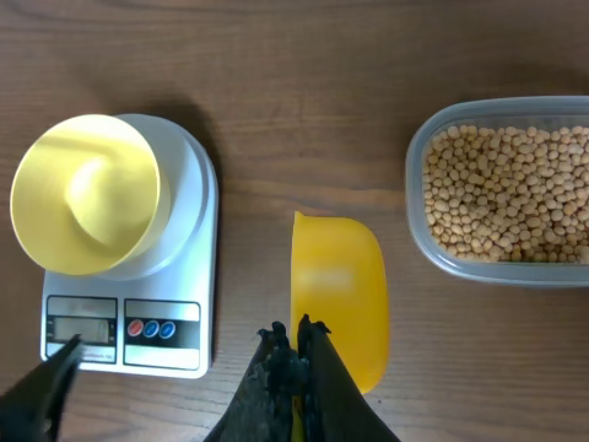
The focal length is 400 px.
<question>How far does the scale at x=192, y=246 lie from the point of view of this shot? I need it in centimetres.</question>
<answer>about 32.6cm</answer>
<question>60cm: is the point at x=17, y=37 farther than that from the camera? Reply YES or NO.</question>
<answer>NO</answer>
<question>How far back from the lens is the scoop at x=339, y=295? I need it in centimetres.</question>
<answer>about 11.3cm</answer>
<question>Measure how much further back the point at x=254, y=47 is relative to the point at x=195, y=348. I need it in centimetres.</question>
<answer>about 5.6cm</answer>
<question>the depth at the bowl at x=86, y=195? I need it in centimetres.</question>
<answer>about 32.8cm</answer>
